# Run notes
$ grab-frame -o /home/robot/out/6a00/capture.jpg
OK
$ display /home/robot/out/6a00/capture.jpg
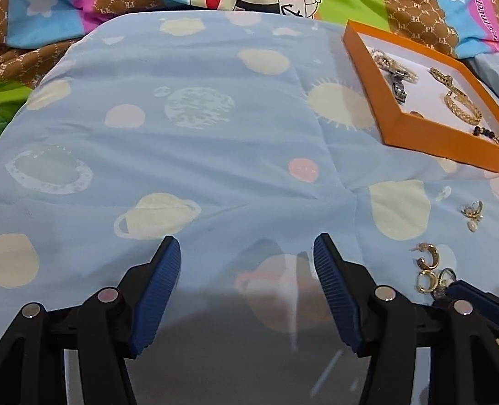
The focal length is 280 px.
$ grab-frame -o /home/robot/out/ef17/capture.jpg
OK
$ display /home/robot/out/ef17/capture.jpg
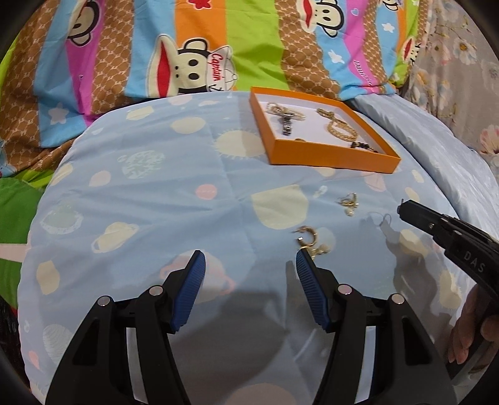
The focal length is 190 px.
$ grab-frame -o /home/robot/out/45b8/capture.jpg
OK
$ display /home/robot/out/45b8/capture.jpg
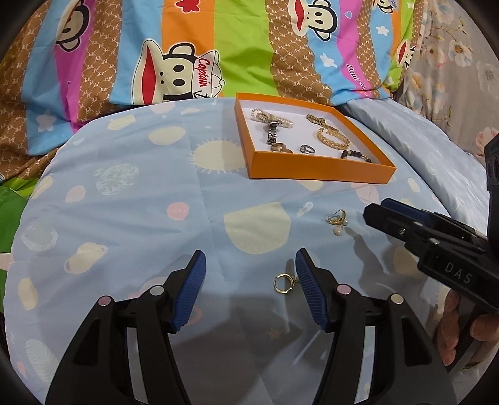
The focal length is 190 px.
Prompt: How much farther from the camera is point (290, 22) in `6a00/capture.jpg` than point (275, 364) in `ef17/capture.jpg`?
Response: 21.5 centimeters.

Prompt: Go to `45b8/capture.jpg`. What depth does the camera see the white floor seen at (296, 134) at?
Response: 27.8 centimeters.

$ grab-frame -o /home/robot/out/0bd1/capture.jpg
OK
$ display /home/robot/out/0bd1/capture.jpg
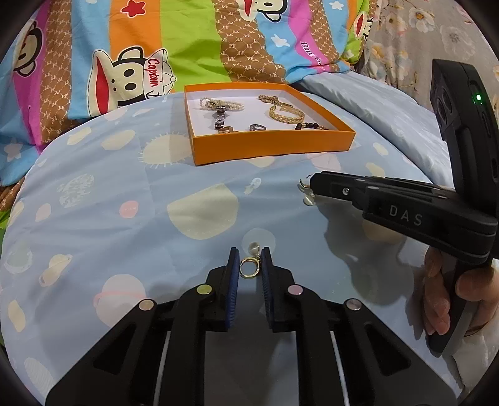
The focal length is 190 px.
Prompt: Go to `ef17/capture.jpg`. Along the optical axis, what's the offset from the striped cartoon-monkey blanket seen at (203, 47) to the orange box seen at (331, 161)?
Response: -12.6 centimeters.

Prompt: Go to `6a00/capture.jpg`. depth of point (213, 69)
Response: 21.9 centimeters.

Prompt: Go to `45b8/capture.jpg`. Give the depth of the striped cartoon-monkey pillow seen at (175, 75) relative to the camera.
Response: 32.0 centimeters.

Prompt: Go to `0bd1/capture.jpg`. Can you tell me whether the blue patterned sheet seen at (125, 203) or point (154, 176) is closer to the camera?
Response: The blue patterned sheet seen at (125, 203).

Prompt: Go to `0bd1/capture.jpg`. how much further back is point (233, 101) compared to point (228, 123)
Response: 6.0 centimeters.

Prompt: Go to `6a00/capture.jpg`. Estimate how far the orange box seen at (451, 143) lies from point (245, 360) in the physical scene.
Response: 21.8 centimeters.

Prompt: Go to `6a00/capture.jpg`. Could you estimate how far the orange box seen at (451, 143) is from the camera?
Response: 18.7 centimeters.

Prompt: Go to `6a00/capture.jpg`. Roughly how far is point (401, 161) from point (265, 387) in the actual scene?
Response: 17.6 centimeters.

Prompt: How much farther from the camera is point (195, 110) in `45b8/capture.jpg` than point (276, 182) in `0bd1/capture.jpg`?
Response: 11.0 centimeters.

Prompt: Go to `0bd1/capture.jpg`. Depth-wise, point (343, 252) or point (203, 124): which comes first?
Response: Point (343, 252).

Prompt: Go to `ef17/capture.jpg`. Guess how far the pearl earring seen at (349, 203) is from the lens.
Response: 18.3 centimeters.

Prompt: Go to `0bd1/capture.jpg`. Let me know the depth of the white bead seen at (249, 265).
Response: 12.4 centimeters.

